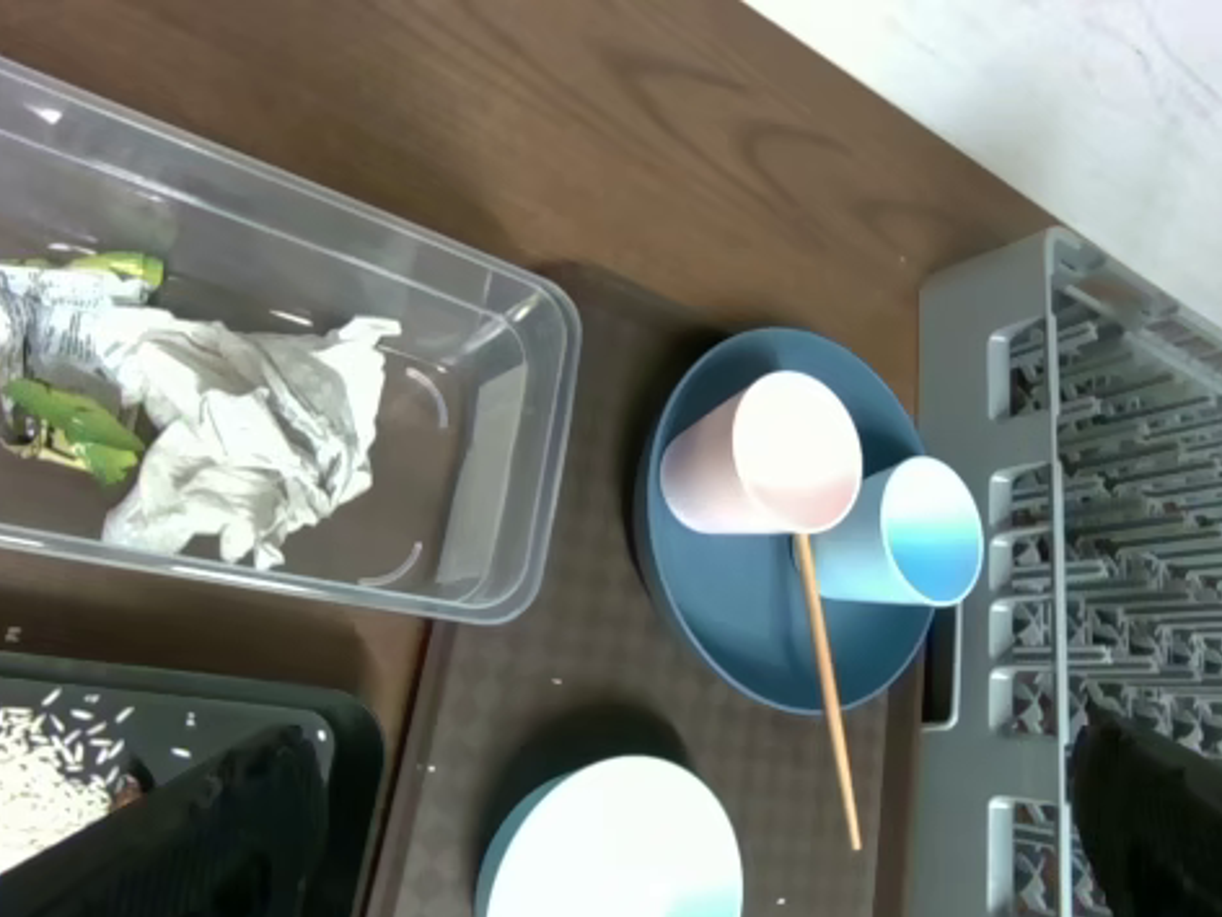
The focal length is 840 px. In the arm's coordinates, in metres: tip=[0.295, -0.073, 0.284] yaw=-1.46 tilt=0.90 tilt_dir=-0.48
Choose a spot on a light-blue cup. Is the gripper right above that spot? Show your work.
Light-blue cup: at (920, 555)
Where the gripper would land: (258, 701)
Gap right in the picture ≈ 0.299 m
Gap up in the picture ≈ 0.077 m
Picture right, in the arm's axes = (cos(yaw), sin(yaw)) = (cos(-1.46), sin(-1.46)) = (0.111, -0.994)
Picture up, in the arm's axes = (-sin(yaw), cos(yaw)) = (0.994, 0.111)
Move = gap right · picture right + gap up · picture up = 0.299 · (0.111, -0.994) + 0.077 · (0.994, 0.111) = (0.110, -0.289) m
Goal = tip + move = (0.295, -0.073) + (0.110, -0.289) = (0.405, -0.362) m
Distance to move = √(0.110² + (-0.289)²) = 0.309 m
Lined up (within 0.02 m)? 0.309 ≥ 0.02, so no
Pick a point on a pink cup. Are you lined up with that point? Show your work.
Pink cup: at (765, 464)
Where the gripper would land: (258, 701)
Gap right in the picture ≈ 0.184 m
Gap up in the picture ≈ 0.107 m
Picture right, in the arm's axes = (cos(yaw), sin(yaw)) = (cos(-1.46), sin(-1.46)) = (0.111, -0.994)
Picture up, in the arm's axes = (-sin(yaw), cos(yaw)) = (0.994, 0.111)
Move = gap right · picture right + gap up · picture up = 0.184 · (0.111, -0.994) + 0.107 · (0.994, 0.111) = (0.127, -0.171) m
Goal = tip + move = (0.295, -0.073) + (0.127, -0.171) = (0.422, -0.244) m
Distance to move = √(0.127² + (-0.171)²) = 0.213 m
Lined up (within 0.02 m)? 0.213 ≥ 0.02, so no
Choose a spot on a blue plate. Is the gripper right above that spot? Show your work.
Blue plate: at (723, 581)
Where the gripper would land: (258, 701)
Gap right in the picture ≈ 0.221 m
Gap up in the picture ≈ 0.064 m
Picture right, in the arm's axes = (cos(yaw), sin(yaw)) = (cos(-1.46), sin(-1.46)) = (0.111, -0.994)
Picture up, in the arm's axes = (-sin(yaw), cos(yaw)) = (0.994, 0.111)
Move = gap right · picture right + gap up · picture up = 0.221 · (0.111, -0.994) + 0.064 · (0.994, 0.111) = (0.088, -0.213) m
Goal = tip + move = (0.295, -0.073) + (0.088, -0.213) = (0.383, -0.286) m
Distance to move = √(0.088² + (-0.213)²) = 0.230 m
Lined up (within 0.02 m)? 0.230 ≥ 0.02, so no
